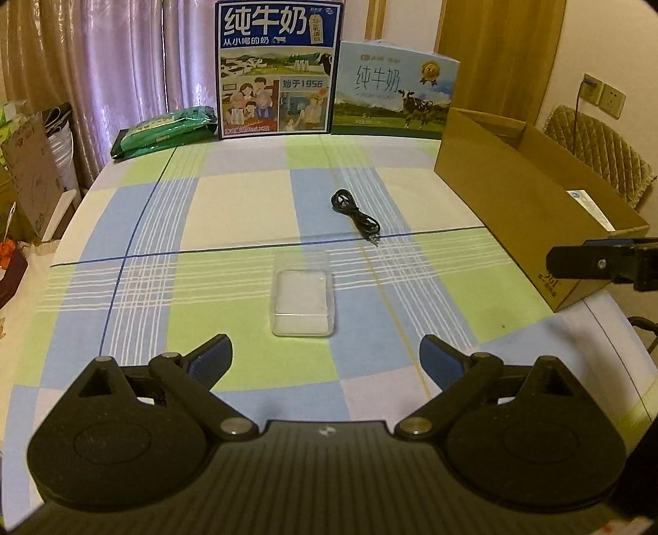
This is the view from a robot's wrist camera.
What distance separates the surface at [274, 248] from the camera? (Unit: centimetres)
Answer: 34.7cm, roughly.
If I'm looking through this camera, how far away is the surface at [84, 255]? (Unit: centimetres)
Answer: That's 30.1cm.
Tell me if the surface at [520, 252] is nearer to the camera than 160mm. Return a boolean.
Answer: False
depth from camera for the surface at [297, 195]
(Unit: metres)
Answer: Around 0.424m.
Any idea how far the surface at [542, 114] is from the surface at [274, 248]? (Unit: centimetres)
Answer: approx 106.6cm
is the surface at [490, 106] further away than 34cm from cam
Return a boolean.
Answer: True
